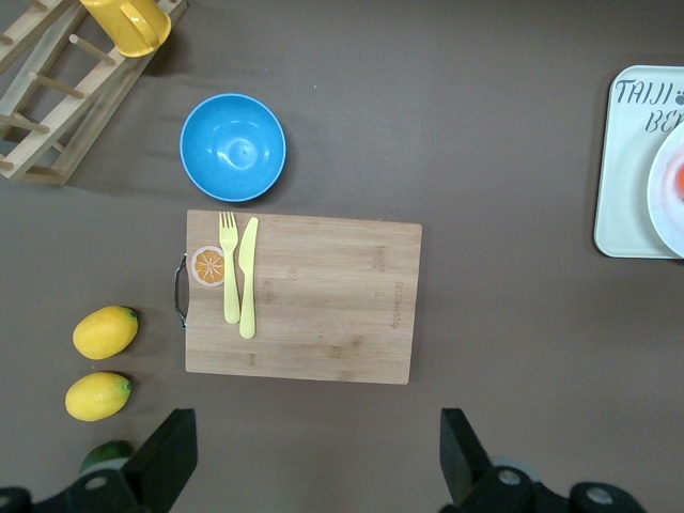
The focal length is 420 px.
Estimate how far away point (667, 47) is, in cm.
57.4
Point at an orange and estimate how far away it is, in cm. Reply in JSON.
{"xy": [207, 259], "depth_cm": 57.9}
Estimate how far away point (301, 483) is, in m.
0.64
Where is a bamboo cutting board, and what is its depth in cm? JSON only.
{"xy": [336, 280], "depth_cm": 59.0}
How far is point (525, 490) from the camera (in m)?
0.10
